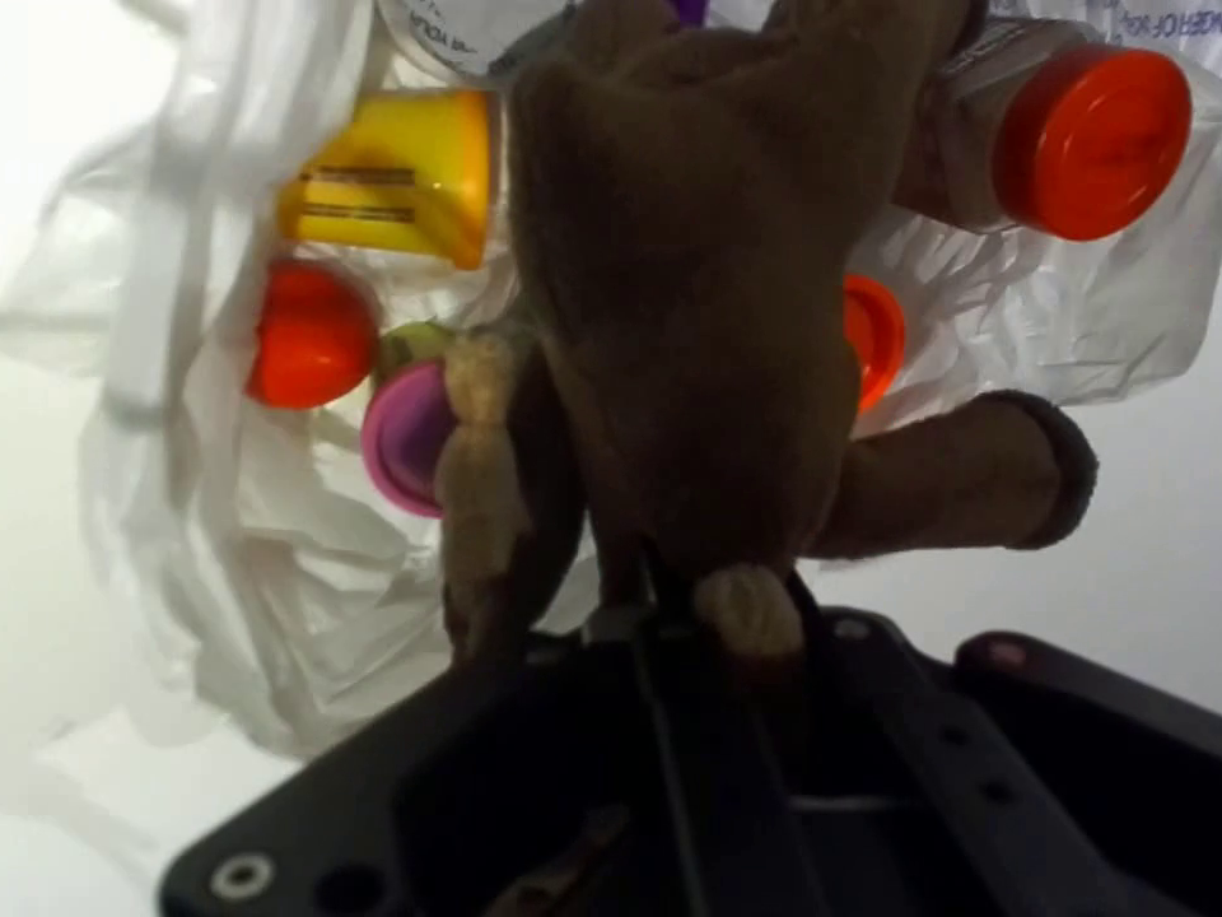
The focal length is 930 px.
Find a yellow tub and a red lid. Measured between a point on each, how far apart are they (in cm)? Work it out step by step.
Yellow tub: pixel (390, 172), depth ≈ 24.4 cm
Red lid: pixel (311, 338), depth ≈ 25.5 cm
Gap across the image ≈ 4.8 cm
Depth gap = 25.5 − 24.4 = 1.1 cm
Straight-line distance = √(gap across the image² + depth gap²) = √(4.8² + 1.1²) = 4.9 cm
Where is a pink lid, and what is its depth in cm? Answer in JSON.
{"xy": [404, 437], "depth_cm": 26.7}
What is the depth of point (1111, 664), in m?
0.508
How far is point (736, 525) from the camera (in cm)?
13.8
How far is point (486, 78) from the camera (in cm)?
27.3
